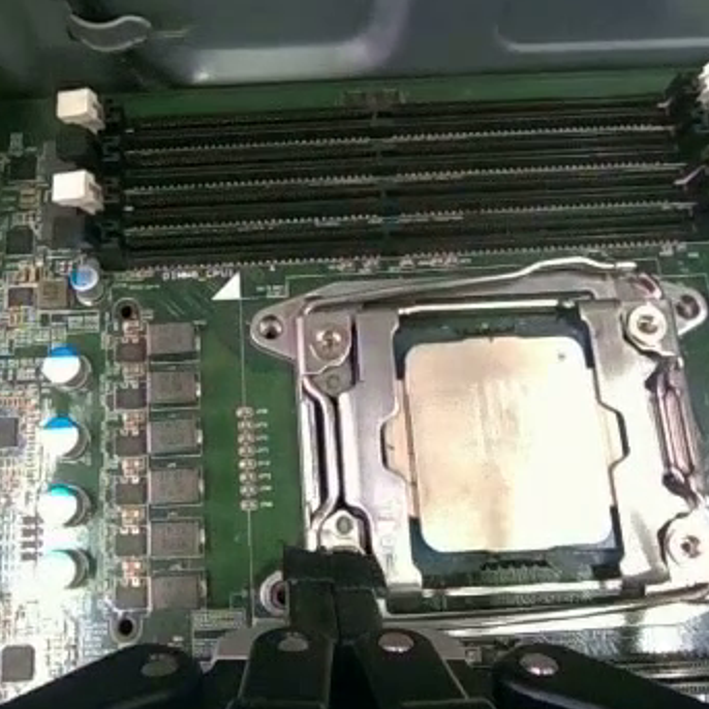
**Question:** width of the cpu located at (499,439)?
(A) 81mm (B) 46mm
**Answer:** B

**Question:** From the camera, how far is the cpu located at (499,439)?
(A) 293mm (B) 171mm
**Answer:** B

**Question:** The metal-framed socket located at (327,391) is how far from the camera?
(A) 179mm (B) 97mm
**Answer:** A

